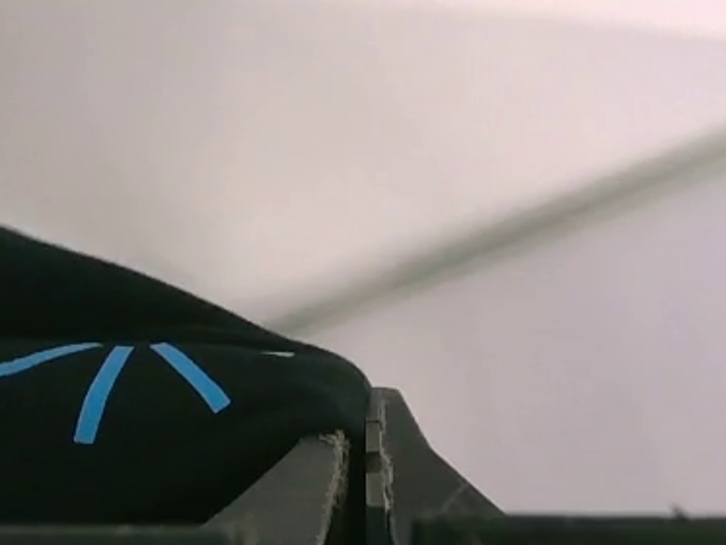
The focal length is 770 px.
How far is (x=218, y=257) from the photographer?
0.960 metres

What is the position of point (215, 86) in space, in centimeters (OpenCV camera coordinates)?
(-13.2, -16.6, 69.2)

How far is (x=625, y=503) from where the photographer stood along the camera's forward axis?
879mm

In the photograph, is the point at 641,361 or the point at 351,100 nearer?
the point at 351,100

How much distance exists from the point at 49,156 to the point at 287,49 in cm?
25.7

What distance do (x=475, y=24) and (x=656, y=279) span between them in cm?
43.9

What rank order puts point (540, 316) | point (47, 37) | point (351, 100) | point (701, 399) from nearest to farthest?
point (47, 37) < point (351, 100) < point (701, 399) < point (540, 316)

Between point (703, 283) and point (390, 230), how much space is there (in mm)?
388

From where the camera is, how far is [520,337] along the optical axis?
101.1 cm

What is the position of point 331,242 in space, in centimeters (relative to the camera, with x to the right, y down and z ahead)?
(-3.9, -3.8, 97.9)

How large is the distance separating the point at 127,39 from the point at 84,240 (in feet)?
1.044

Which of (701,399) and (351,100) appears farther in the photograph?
(701,399)

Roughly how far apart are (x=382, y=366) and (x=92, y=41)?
631 mm

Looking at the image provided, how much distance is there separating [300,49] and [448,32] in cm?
13.2

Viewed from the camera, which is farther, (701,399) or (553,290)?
(553,290)

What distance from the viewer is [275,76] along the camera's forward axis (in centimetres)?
69.4

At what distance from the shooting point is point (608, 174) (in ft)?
3.101

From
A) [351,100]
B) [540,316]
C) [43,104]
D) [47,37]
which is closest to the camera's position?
[47,37]

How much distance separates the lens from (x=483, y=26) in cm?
68.0

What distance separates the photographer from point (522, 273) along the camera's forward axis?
1.039 metres

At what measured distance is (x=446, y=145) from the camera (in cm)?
82.9

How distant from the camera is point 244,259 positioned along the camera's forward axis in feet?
3.201

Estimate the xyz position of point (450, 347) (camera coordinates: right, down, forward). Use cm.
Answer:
(12.2, 10.5, 106.0)
